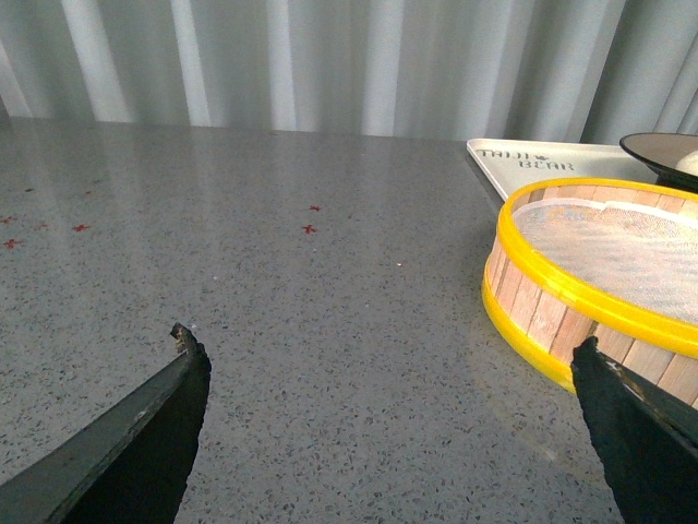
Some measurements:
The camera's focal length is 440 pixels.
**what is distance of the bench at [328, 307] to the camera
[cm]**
Roughly 30.9 cm.

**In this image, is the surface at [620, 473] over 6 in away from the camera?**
Nope.

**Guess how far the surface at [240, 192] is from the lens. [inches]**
Roughly 19.0 in.

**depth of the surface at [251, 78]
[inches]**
Roughly 26.4 in.

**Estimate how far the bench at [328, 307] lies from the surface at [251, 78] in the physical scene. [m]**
Roughly 0.503 m.

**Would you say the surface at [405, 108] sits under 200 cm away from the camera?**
Yep.

